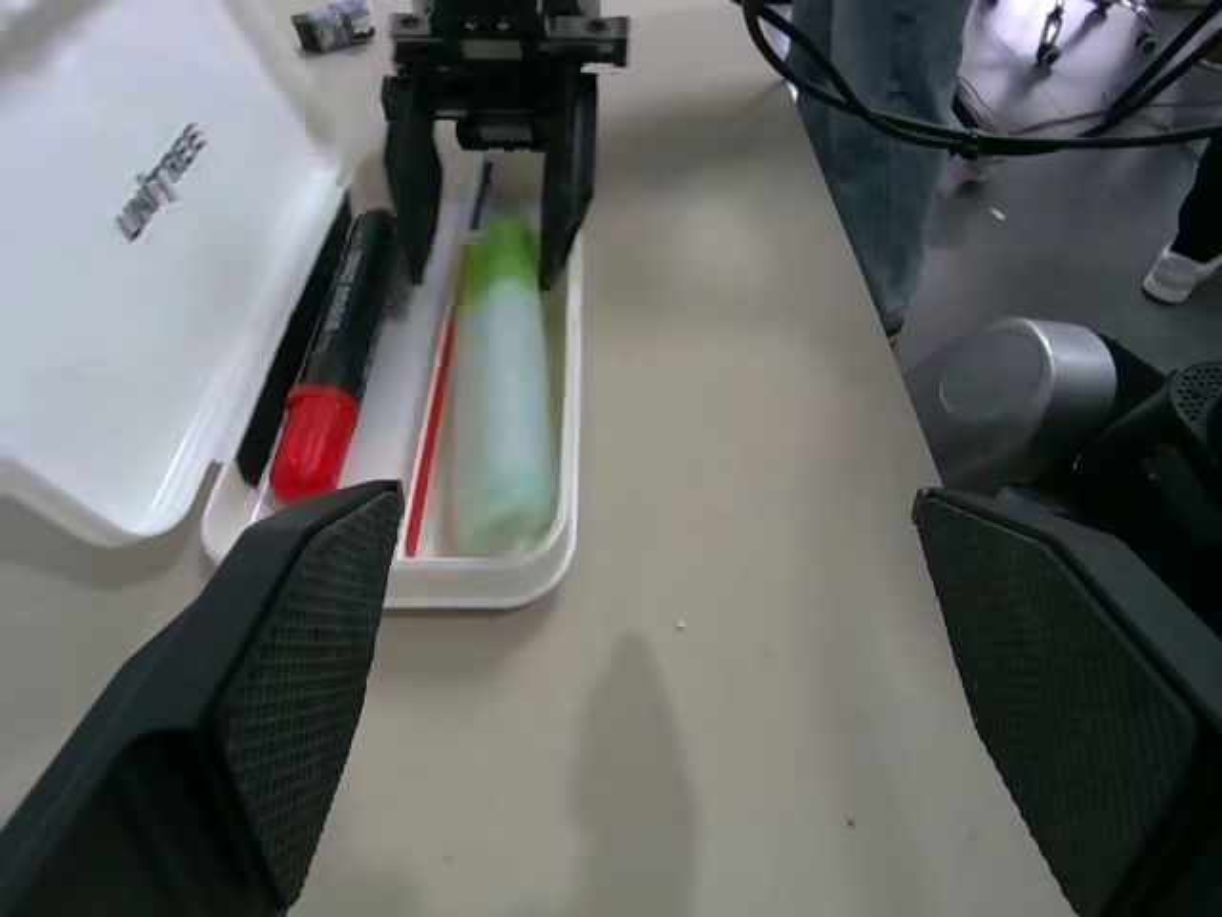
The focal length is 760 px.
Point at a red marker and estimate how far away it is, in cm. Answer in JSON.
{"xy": [333, 333], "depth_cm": 21.7}
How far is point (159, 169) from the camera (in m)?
0.198
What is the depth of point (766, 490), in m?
0.198
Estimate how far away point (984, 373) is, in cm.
40.2
